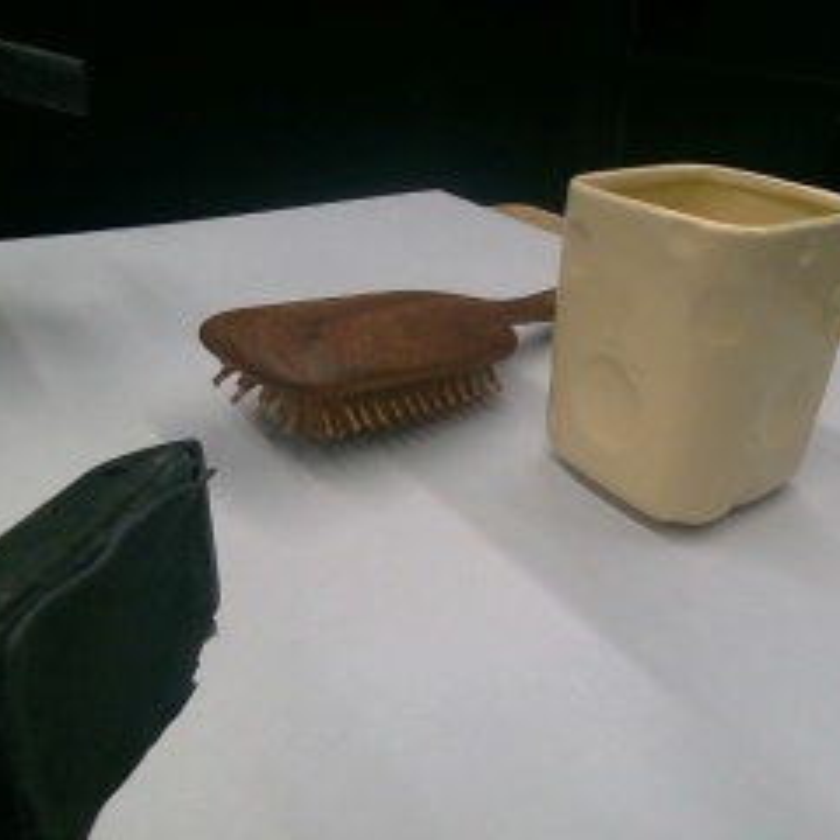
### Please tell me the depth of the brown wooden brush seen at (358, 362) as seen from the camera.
28.0 cm.

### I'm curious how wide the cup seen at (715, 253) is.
9.6 cm.

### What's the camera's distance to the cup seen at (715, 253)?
21.6 cm.

